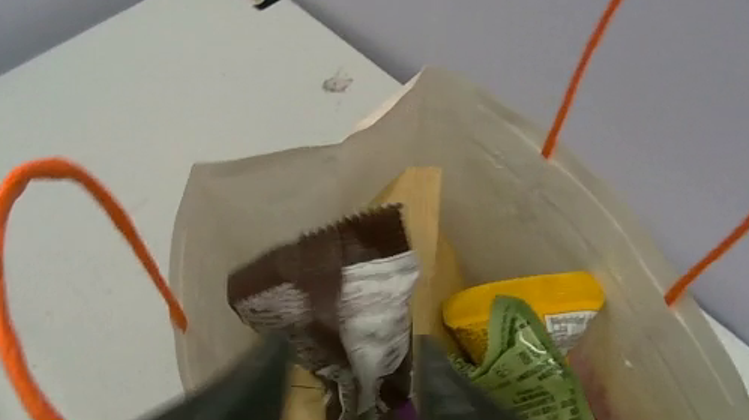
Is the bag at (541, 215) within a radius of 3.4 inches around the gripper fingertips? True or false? false
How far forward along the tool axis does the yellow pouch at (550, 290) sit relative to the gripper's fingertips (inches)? about 2.6 inches
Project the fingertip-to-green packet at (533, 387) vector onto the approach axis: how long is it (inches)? about 0.6 inches
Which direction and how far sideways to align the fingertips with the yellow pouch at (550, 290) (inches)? 3.0 inches right
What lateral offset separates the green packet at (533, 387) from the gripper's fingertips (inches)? 2.3 inches right
